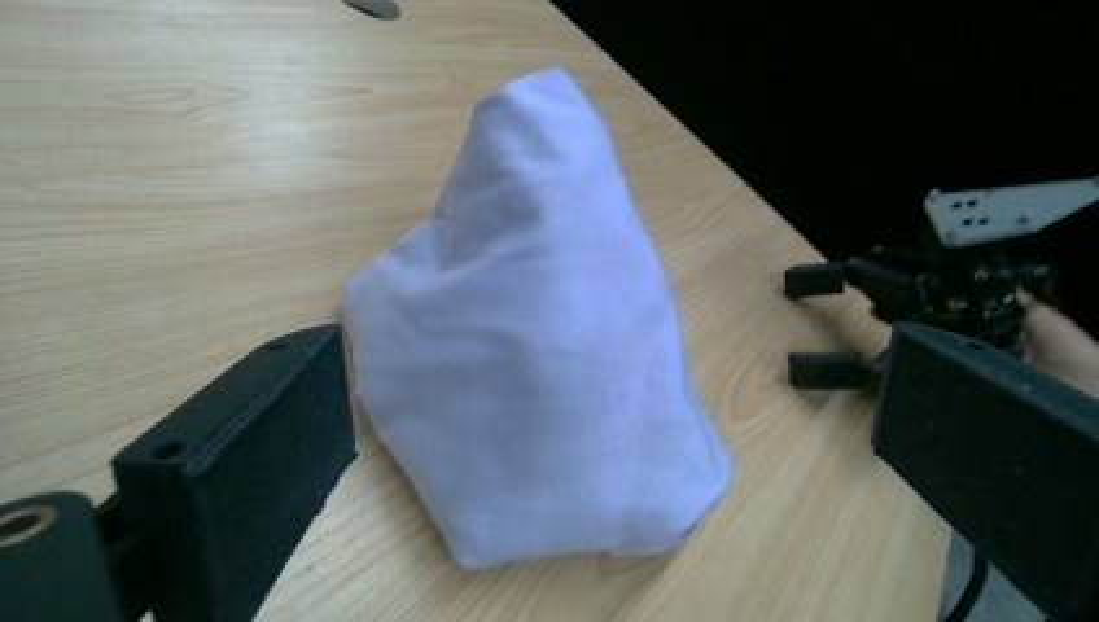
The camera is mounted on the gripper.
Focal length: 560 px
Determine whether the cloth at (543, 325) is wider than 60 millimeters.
yep
